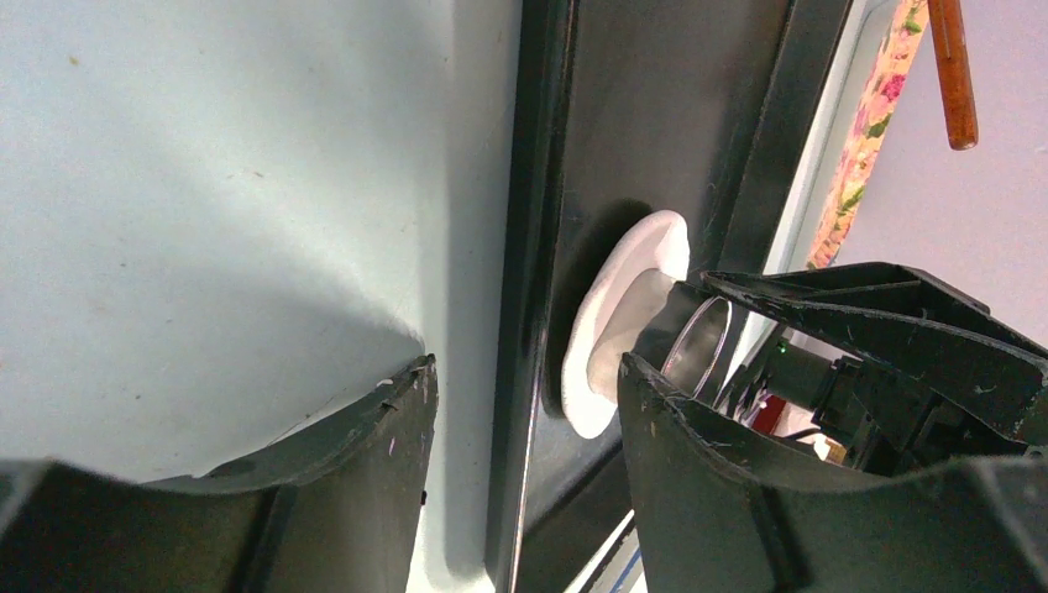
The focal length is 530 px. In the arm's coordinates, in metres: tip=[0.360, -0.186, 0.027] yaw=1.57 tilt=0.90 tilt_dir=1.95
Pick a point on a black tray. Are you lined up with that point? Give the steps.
Black tray: pixel (671, 87)
Going straight down, the gripper lands at: (469, 336)
Gap right in the image ≈ 0.108 m
Gap up in the image ≈ 0.055 m
Image right, in the arm's axes = (cos(yaw), sin(yaw)) = (cos(1.57), sin(1.57)) = (0.001, 1.000)
Image up, in the arm's axes = (-sin(yaw), cos(yaw)) = (-1.000, 0.001)
Move = gap right × image right + gap up × image up = 0.108 × (0.001, 1.000) + 0.055 × (-1.000, 0.001) = (-0.055, 0.108) m
New position = tip + move = (0.360, -0.186) + (-0.055, 0.108) = (0.305, -0.078) m
Length of the move = √((-0.055)² + 0.108²) = 0.121 m
Lined up (within 0.02 m)? 0.121 ≥ 0.02, so no
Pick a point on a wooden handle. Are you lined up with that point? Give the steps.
Wooden handle: pixel (950, 52)
Going straight down, the gripper lands at: (469, 336)
Gap right in the image ≈ 0.378 m
Gap up in the image ≈ 0.042 m
Image right, in the arm's axes = (cos(yaw), sin(yaw)) = (cos(1.57), sin(1.57)) = (0.001, 1.000)
Image up, in the arm's axes = (-sin(yaw), cos(yaw)) = (-1.000, 0.001)
Move = gap right × image right + gap up × image up = 0.378 × (0.001, 1.000) + 0.042 × (-1.000, 0.001) = (-0.042, 0.378) m
New position = tip + move = (0.360, -0.186) + (-0.042, 0.378) = (0.318, 0.192) m
Length of the move = √((-0.042)² + 0.378²) = 0.380 m
Lined up (within 0.02 m)? 0.380 ≥ 0.02, so no
